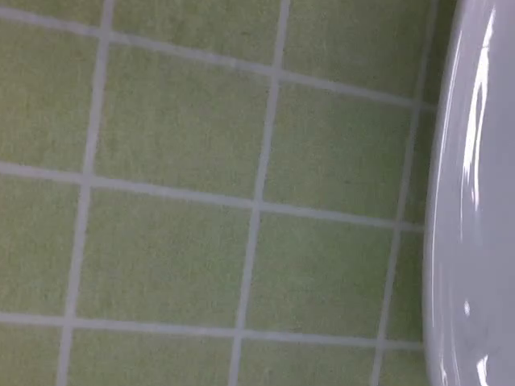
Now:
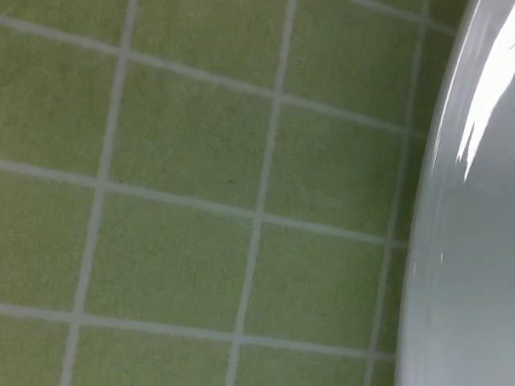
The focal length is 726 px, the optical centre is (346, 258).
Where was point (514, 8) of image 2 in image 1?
out of view
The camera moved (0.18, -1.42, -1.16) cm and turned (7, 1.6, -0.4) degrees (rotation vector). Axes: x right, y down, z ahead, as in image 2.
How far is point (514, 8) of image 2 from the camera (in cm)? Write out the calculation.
In image 1: out of view, so can't triangulate
Depth by eye ≈ 26.0 cm
